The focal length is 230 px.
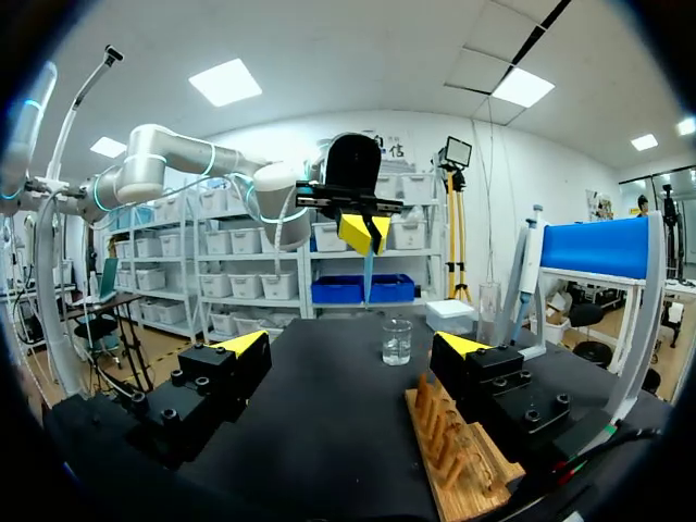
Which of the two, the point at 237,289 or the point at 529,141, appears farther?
the point at 529,141

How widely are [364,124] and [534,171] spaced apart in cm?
243.2

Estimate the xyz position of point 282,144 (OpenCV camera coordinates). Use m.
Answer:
(-0.836, -1.304, 2.411)

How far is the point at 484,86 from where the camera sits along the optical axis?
1.619 meters

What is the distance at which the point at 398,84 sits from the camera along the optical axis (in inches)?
72.40

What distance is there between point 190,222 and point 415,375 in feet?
8.782

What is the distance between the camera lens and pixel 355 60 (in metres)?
1.497

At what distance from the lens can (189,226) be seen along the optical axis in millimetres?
2184

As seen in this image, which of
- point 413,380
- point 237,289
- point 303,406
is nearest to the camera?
point 303,406

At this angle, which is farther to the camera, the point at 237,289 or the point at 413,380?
the point at 237,289

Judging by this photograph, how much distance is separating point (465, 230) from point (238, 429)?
262.7cm

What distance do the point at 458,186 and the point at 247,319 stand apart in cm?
232.4

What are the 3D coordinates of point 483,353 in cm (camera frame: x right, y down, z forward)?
(4.8, 3.7, 6.9)

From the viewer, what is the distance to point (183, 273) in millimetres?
1912

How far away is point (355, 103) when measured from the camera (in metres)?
2.231

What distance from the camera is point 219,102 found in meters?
1.765

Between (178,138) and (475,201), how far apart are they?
271.9 centimetres

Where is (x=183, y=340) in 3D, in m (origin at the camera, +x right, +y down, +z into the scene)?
(-1.927, 0.987, 1.943)

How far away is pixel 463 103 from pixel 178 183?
3862 millimetres

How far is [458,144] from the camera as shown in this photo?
1.521 m

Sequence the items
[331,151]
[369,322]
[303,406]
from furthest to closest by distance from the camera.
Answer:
1. [369,322]
2. [303,406]
3. [331,151]

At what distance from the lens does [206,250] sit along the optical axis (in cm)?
217.2

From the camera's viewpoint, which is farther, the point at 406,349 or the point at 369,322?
the point at 369,322
